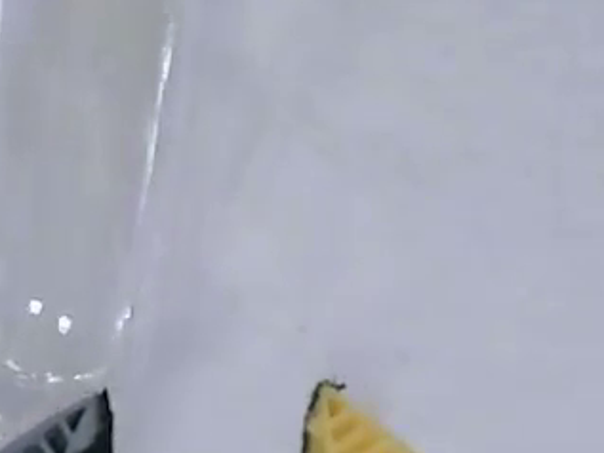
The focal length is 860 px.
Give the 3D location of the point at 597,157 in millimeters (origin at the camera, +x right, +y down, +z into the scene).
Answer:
(55, -13, 174)

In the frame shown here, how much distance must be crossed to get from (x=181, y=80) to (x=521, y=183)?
0.069 metres

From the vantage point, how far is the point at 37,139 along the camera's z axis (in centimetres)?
17.6

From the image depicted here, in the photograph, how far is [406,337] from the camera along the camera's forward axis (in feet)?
0.601

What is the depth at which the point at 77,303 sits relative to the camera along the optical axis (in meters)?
0.183

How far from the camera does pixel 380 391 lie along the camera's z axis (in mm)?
187

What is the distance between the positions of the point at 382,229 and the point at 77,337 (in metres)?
0.070

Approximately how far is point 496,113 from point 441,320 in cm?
4.3

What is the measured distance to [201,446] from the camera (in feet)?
0.623

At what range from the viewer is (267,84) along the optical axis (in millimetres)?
172

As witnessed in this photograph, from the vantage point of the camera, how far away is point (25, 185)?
0.178m

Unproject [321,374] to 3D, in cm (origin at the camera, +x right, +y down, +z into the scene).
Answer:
(0.4, 3.2, 18.6)

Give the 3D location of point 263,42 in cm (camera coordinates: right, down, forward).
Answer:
(-0.8, -3.6, 17.1)

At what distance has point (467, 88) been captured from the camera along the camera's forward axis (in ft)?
0.565

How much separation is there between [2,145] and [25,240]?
0.021 metres

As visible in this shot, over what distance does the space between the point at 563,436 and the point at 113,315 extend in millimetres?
98

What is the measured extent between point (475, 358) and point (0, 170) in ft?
0.352

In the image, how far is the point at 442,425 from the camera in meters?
0.188
